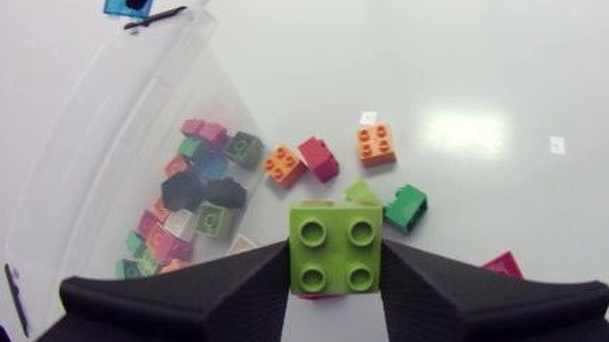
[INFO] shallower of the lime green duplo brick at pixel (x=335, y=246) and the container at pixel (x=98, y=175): The lime green duplo brick.
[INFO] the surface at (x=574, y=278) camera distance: 0.17 m.
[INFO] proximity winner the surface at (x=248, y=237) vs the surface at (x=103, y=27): The surface at (x=248, y=237).
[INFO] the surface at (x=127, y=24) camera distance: 0.26 m.
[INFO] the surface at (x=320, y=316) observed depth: 0.25 m.
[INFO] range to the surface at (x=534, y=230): 0.21 m.
